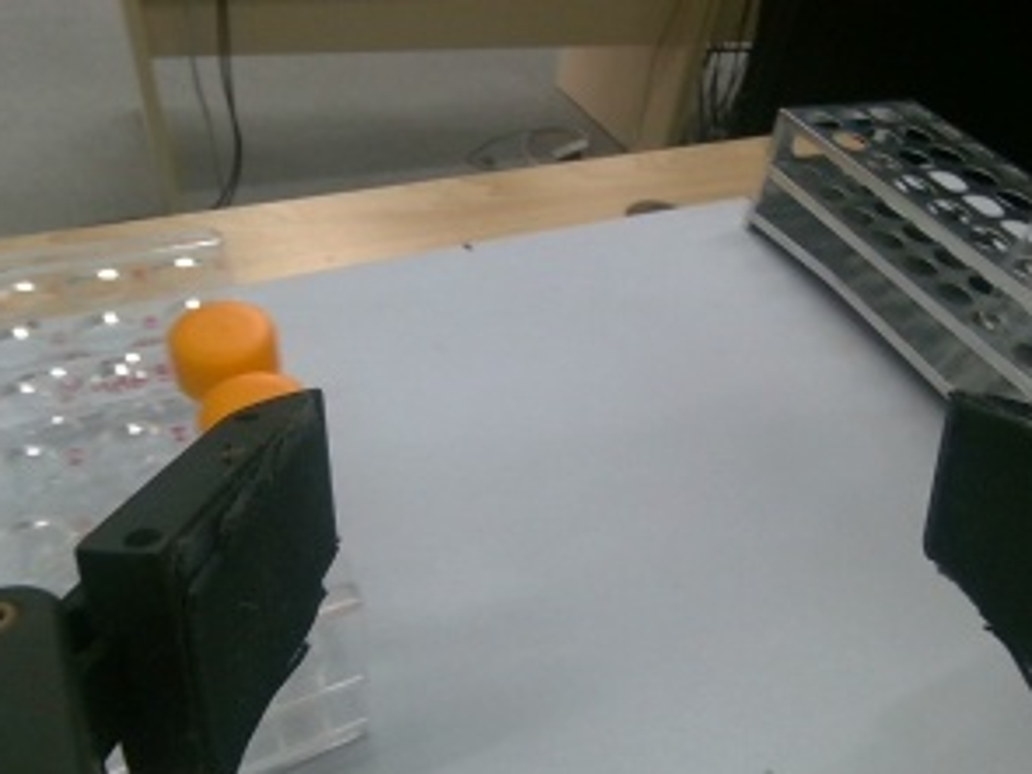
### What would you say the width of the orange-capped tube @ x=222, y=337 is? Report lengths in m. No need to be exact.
0.02 meters

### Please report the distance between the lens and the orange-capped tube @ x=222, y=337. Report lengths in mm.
151 millimeters

